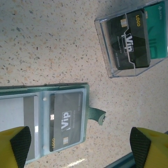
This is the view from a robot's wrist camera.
Give the lateral move that would center the gripper on the pale card located at (10, 115). Roughly is fine. Left by 0.08 m.
Give the lateral move that would center the gripper on the dark Vip card located at (66, 120). Roughly is fine. Left by 0.02 m.
How far must the jaws travel forward to reach the level of the pale card located at (10, 115)? Roughly is fine. 0.05 m.
camera to the dark Vip card located at (66, 120) distance pls
Roughly is fine. 0.20 m.
